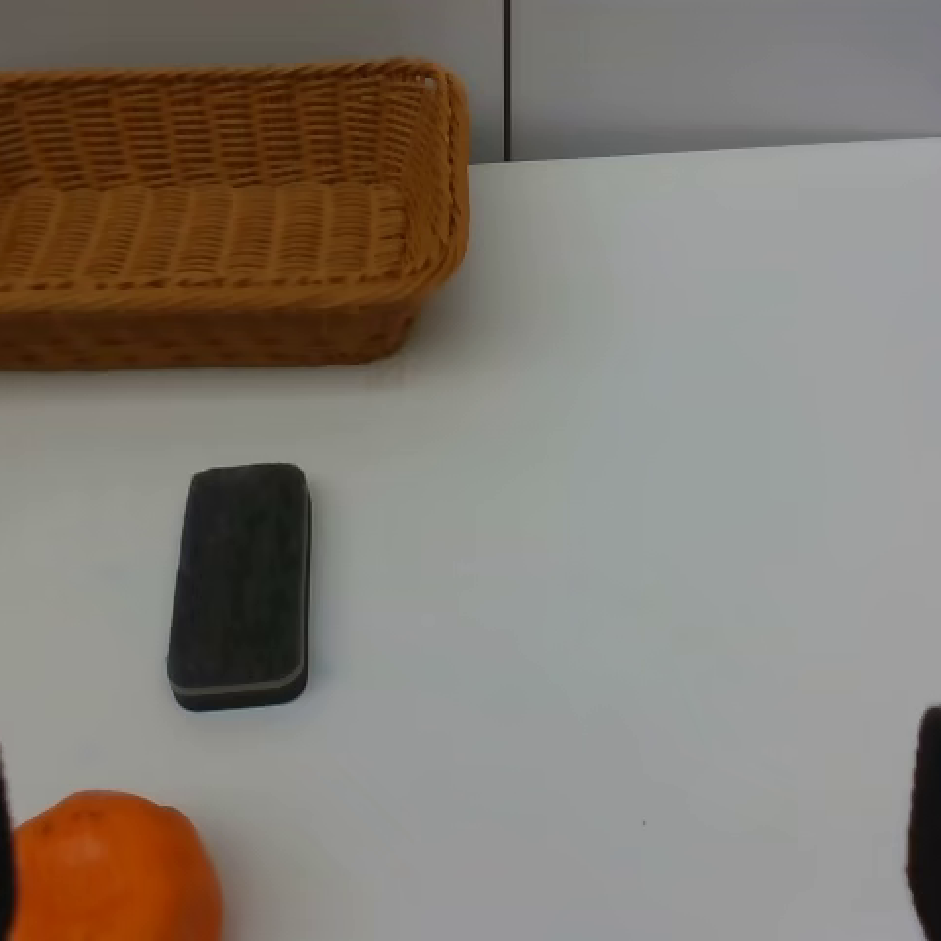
how far is the eraser located at (240, 583) off the gripper centerline, left or right? Measure in cm. Digits only. Positive means left.

6.4

The eraser located at (240, 583): how far in front of the fingers, along the direction the hand points? Measure in cm. Digits only.

30.2

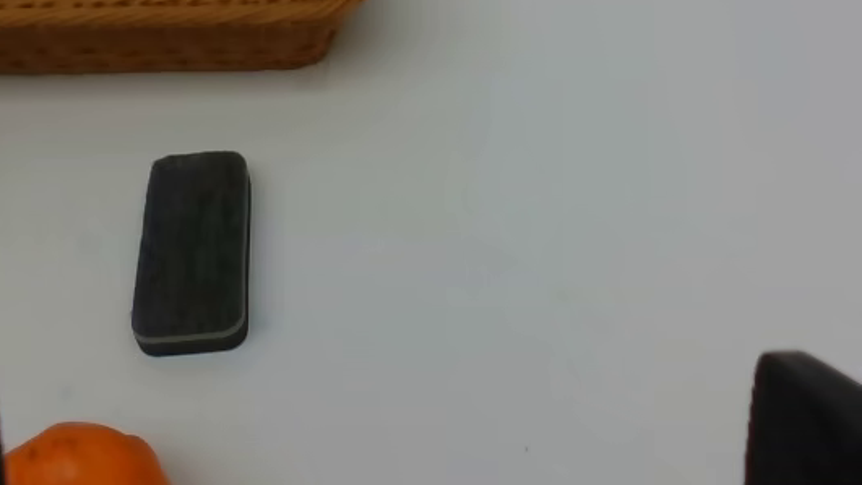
how far is the eraser located at (192, 250) off the gripper centerline, left or right? Measure in cm. Digits only. Positive means left.

6.4

The eraser located at (192, 250): how far in front of the fingers, along the direction the hand points? Measure in cm. Digits only.

30.2

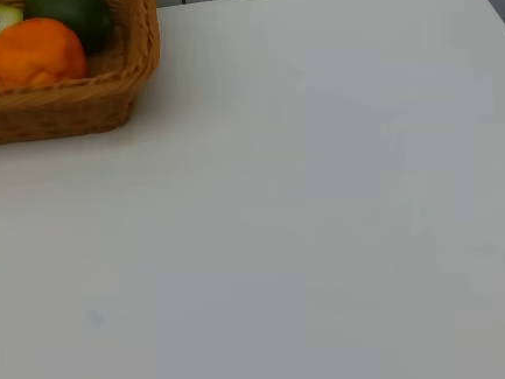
how far is the tan basket located at (8, 110) off the gripper centerline, left or right? Measure in cm. Digits only. Use signs: + is left.

14.4

The tan basket located at (8, 110): how far in front of the fingers, along the direction the hand points? Measure in cm. Digits only.

37.2

